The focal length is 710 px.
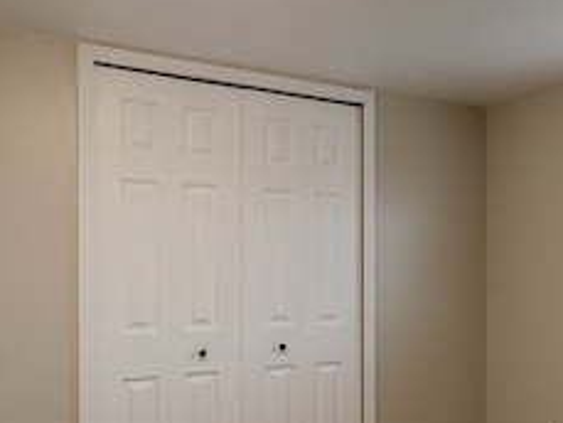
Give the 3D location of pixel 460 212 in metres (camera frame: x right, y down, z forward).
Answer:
(1.05, 0.01, 3.97)

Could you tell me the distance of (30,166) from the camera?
308cm

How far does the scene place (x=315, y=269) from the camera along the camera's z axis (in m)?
3.62

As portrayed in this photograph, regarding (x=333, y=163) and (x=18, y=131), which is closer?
(x=18, y=131)

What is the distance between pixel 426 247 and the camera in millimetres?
3871

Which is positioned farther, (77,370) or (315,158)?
(315,158)

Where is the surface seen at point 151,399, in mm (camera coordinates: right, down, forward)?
(-551, 843, 3217)

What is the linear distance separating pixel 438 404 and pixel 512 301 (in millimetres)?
716

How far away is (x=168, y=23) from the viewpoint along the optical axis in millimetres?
2985

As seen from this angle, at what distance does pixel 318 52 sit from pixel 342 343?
1450mm

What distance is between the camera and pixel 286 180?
3584mm

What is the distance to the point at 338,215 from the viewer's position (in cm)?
369

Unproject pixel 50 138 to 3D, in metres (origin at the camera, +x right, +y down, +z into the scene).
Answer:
(-0.90, -0.28, 3.13)

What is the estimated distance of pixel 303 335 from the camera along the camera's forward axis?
11.7 feet

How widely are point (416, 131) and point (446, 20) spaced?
117 centimetres

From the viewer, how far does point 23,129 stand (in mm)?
3087

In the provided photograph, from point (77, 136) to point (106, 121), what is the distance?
0.14 meters

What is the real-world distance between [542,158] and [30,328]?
8.42 feet

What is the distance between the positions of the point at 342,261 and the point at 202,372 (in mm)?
906

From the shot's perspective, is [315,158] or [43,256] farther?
[315,158]

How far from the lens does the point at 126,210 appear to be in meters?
3.24
